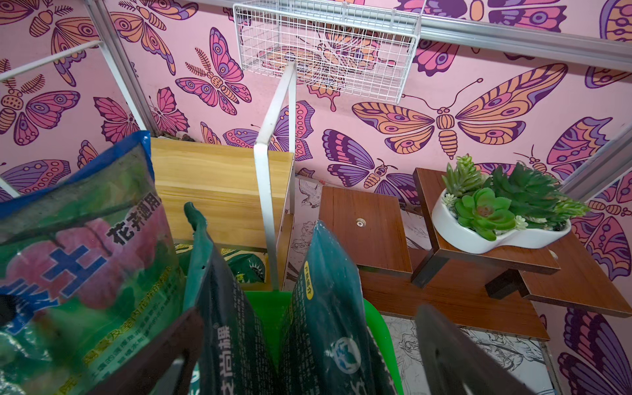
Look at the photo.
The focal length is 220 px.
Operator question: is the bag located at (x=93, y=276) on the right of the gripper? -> no
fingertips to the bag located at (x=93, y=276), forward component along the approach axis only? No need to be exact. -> approximately 4 centimeters
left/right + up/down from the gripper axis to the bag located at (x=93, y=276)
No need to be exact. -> left: 14 centimeters; down: 2 centimeters
